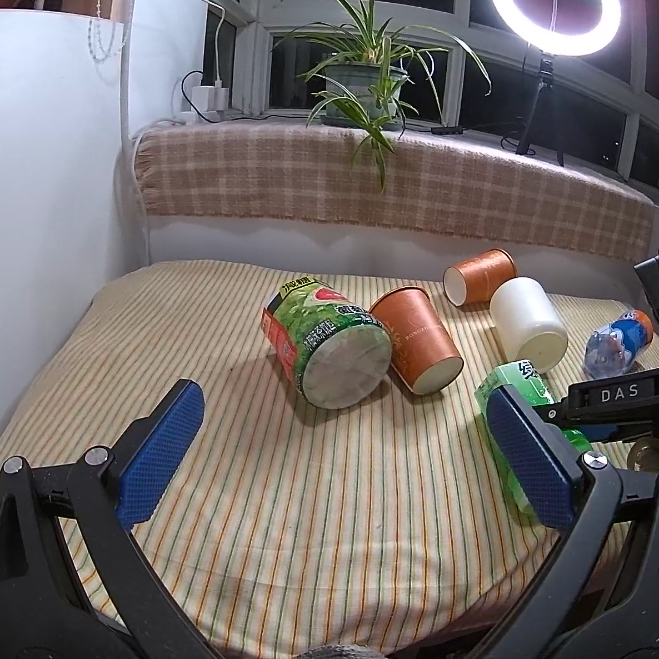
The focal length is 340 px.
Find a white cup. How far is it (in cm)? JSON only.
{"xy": [530, 326], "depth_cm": 29.2}
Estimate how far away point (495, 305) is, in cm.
36.6
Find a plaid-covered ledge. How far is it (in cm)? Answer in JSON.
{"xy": [395, 186], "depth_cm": 46.2}
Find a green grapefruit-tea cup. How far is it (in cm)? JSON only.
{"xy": [333, 347], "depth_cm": 23.5}
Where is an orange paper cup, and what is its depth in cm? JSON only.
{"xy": [418, 339], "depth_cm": 27.8}
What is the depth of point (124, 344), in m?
0.30
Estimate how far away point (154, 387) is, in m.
0.26
